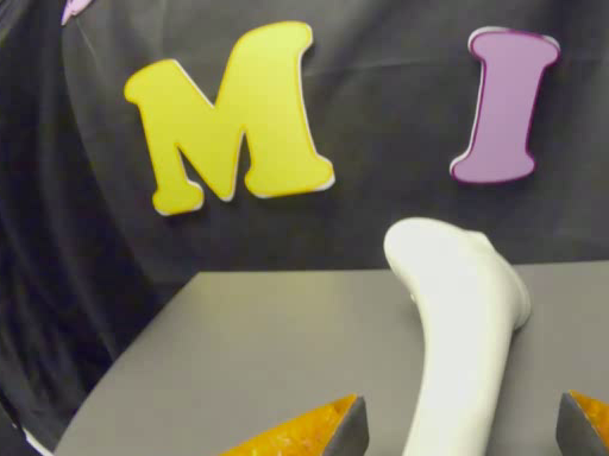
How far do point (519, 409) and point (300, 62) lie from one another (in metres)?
0.590

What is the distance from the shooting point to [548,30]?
0.434 m

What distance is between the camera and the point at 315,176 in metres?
0.634

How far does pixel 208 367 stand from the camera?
282 mm

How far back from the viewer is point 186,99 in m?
0.626

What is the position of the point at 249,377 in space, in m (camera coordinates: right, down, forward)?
(-0.050, 0.120, 0.262)

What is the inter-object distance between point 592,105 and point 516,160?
17.2 centimetres

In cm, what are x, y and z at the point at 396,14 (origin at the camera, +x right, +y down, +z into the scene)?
(10.0, -37.8, 49.6)

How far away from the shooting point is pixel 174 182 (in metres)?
0.699

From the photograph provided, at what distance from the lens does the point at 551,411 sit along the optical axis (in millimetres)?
143

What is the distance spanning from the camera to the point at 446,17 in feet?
1.565

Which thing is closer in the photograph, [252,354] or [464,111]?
[252,354]

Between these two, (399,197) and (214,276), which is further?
(399,197)

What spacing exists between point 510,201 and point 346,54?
1.304 ft

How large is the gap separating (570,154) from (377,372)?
1.725 feet

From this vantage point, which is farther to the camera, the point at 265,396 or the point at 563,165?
the point at 563,165

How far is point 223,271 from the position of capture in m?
0.773

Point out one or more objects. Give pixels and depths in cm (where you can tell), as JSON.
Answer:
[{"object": "garment steamer", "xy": [447, 415]}, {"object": "table", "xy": [231, 353], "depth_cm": 29.4}]
